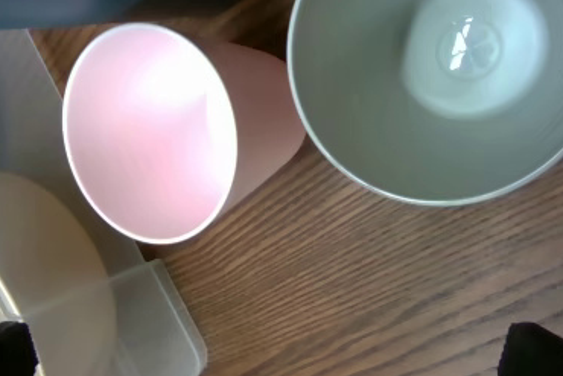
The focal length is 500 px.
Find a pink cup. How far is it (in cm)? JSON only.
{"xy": [181, 125], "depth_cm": 21.8}
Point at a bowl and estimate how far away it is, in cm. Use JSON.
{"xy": [455, 28], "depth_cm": 18.8}
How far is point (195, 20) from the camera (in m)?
0.245
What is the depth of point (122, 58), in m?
0.179
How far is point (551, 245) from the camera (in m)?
0.189
